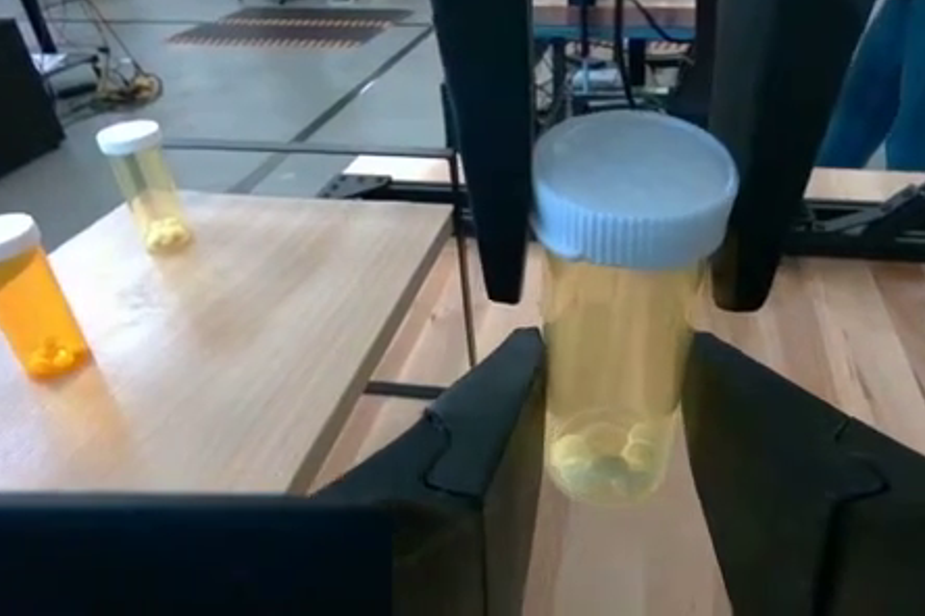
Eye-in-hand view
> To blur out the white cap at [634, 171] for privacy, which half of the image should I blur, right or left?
right
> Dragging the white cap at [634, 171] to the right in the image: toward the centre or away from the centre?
away from the centre
